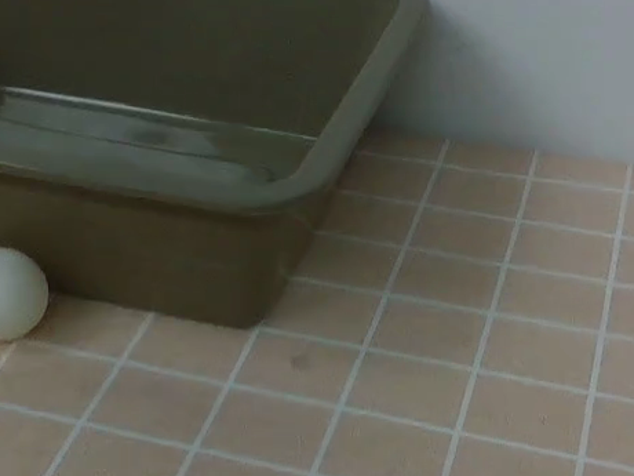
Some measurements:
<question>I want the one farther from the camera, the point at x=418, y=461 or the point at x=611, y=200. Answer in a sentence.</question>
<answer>I'd go with the point at x=611, y=200.</answer>
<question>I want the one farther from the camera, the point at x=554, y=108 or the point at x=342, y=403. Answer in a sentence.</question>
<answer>I'd go with the point at x=554, y=108.</answer>
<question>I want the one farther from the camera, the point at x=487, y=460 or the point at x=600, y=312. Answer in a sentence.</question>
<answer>I'd go with the point at x=600, y=312.</answer>
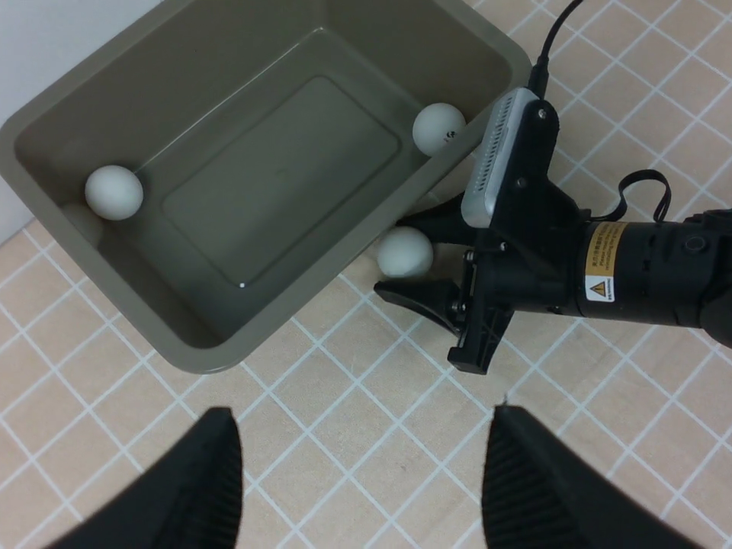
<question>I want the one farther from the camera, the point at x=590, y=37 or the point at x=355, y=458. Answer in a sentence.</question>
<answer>I'd go with the point at x=590, y=37.</answer>
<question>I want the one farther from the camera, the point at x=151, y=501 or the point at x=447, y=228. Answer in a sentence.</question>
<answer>I'd go with the point at x=447, y=228.</answer>
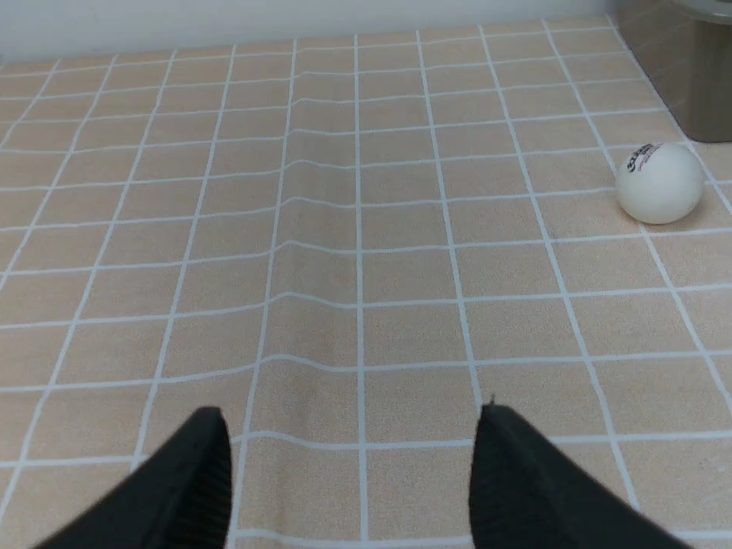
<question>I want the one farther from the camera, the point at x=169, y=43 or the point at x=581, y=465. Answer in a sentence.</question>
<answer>I'd go with the point at x=169, y=43.</answer>
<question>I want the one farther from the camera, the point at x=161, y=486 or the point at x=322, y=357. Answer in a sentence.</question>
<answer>I'd go with the point at x=322, y=357.</answer>
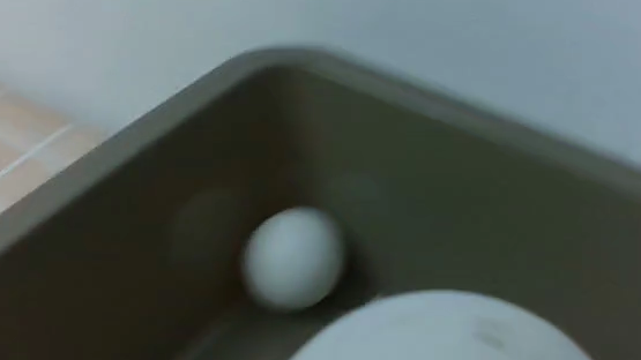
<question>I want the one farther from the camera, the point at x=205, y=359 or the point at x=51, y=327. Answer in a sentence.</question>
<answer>I'd go with the point at x=205, y=359.</answer>
